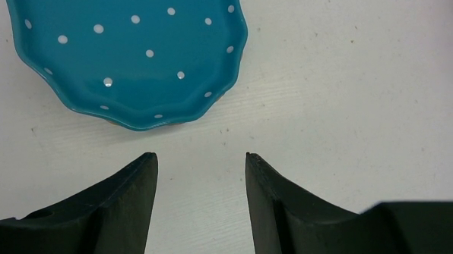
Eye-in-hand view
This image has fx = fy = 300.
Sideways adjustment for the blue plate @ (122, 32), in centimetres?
Left 6.9 cm
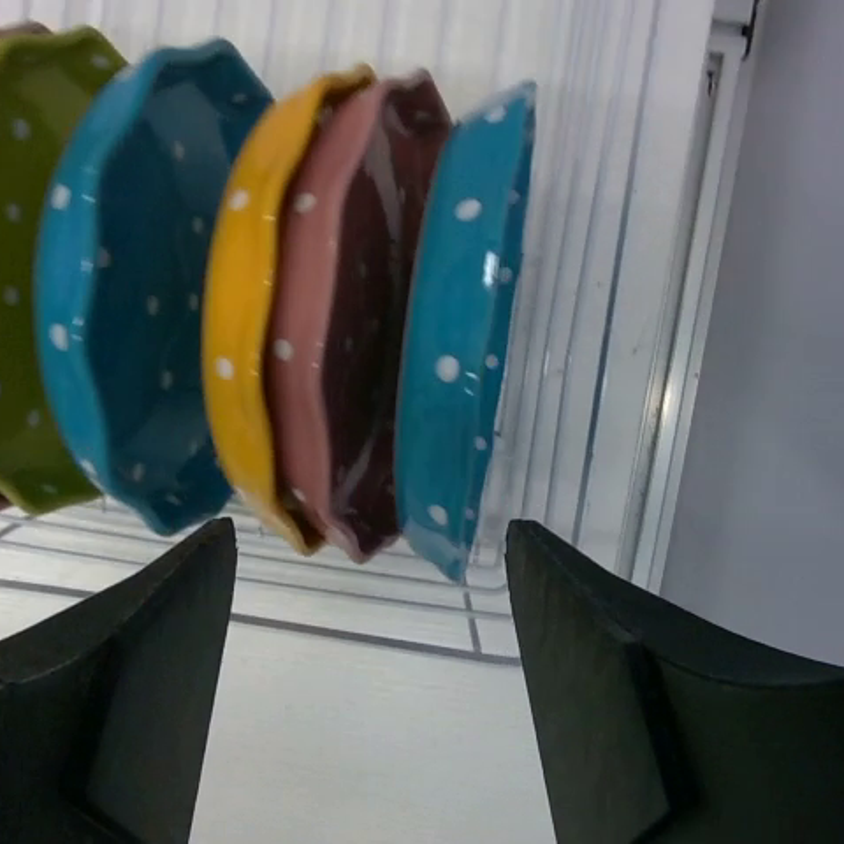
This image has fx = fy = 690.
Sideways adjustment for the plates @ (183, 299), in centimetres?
Left 7.5 cm
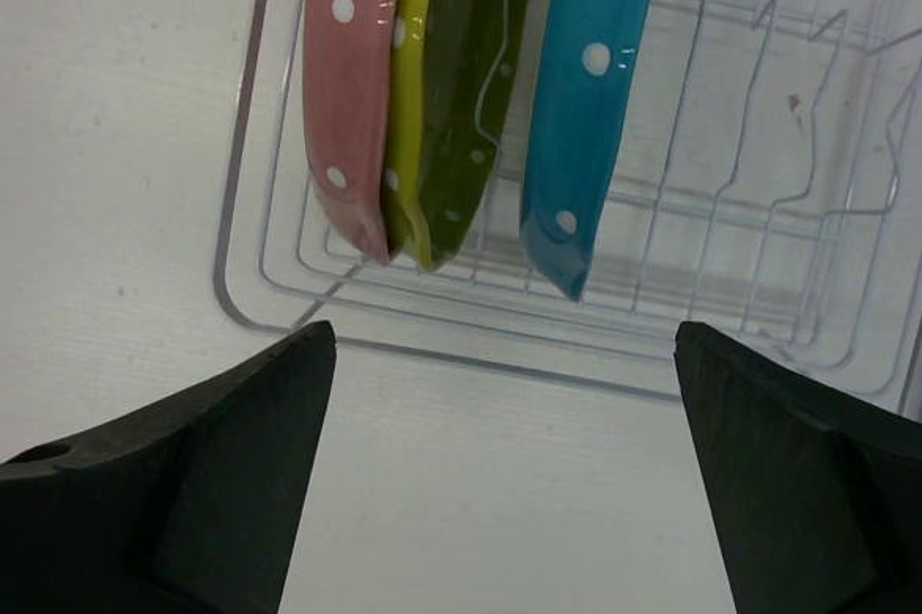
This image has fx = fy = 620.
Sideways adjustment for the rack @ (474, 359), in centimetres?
Left 1.8 cm
